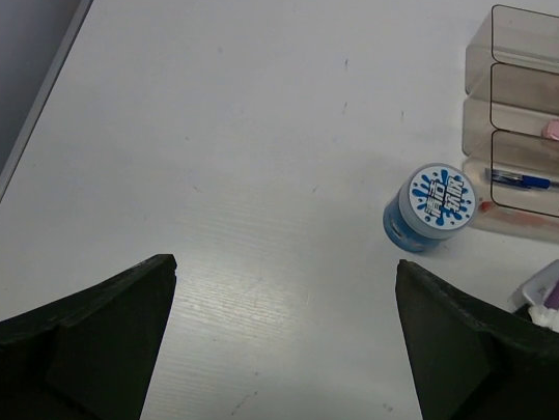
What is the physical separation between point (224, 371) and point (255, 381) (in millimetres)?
28

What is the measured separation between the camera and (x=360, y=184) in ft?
1.357

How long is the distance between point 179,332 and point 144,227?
104mm

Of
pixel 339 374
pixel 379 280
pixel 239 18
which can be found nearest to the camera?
pixel 339 374

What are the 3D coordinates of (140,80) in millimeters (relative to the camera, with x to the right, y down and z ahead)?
(-148, -138, 443)

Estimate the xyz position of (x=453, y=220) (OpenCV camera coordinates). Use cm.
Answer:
(14.5, 0.9, 33.1)

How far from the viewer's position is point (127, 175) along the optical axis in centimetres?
40.7

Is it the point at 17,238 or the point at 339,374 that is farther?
the point at 17,238

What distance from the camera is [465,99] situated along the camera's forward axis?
454 millimetres

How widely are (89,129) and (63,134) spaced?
0.025 m

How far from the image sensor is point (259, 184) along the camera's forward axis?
0.409 meters

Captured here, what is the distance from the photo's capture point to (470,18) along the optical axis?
493mm

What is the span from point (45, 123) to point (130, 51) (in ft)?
0.388

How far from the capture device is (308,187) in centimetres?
41.0

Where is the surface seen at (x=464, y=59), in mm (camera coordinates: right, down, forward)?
(218, -177, 472)

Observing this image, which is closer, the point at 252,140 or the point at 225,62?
the point at 252,140

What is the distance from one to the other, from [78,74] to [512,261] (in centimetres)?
49.0

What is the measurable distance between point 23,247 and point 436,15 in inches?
20.37

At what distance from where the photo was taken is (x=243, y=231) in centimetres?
39.2

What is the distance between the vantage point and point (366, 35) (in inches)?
18.74

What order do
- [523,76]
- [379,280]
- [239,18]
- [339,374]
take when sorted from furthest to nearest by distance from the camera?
[239,18] > [523,76] > [379,280] > [339,374]

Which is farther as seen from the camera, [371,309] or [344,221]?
[344,221]

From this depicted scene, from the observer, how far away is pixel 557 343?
0.069m
